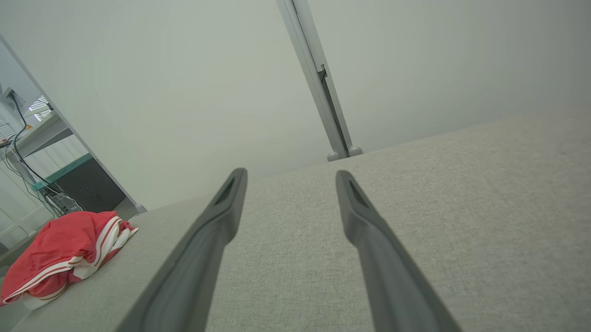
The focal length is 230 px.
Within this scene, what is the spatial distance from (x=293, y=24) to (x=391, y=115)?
0.351 m

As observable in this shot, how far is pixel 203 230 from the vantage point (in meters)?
0.073

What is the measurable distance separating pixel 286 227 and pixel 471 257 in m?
0.197

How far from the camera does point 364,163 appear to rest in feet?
1.238

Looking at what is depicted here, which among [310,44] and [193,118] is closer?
[310,44]

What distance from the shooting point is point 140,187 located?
101.0 cm

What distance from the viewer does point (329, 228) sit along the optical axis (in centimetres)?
26.7

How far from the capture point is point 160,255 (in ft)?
1.196

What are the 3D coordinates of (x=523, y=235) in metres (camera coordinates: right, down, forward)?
(0.191, 0.060, 0.178)

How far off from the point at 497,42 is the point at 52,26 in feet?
4.202

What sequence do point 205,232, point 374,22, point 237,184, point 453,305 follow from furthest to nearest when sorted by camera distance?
point 374,22 → point 453,305 → point 237,184 → point 205,232

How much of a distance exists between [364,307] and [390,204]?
4.80 inches

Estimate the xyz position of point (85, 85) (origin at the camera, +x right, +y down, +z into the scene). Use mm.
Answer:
(-747, -279, 778)

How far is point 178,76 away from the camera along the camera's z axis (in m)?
0.691

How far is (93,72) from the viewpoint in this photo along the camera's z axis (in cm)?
74.4

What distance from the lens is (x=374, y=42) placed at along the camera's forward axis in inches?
21.36

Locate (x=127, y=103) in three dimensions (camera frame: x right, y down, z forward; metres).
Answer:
(-0.588, -0.213, 0.783)

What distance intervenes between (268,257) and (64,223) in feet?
1.439

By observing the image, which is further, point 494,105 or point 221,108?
point 221,108

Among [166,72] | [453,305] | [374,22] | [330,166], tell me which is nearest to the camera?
[453,305]

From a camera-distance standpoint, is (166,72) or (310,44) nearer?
(310,44)

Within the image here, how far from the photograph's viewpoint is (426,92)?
57.5 cm

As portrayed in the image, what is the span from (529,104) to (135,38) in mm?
1097
